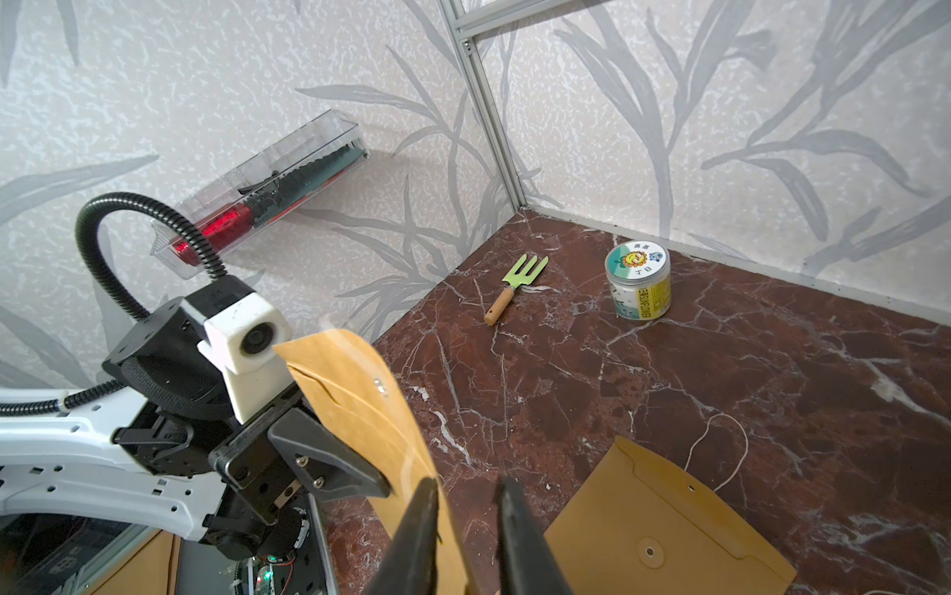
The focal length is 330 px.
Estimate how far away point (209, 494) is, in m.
0.412
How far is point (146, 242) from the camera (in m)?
0.556
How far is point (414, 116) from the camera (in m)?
0.710
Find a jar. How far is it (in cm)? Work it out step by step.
Location: (639, 261)
Edge pixels: (636, 240), (639, 319)
Apparent size = √((639 − 636)² + (319 − 240)²) = 79 px
True size ≈ 11.2 cm
Depth = focal length × true size ÷ apparent size = 330 × 11.2 ÷ 79 = 46.8 cm
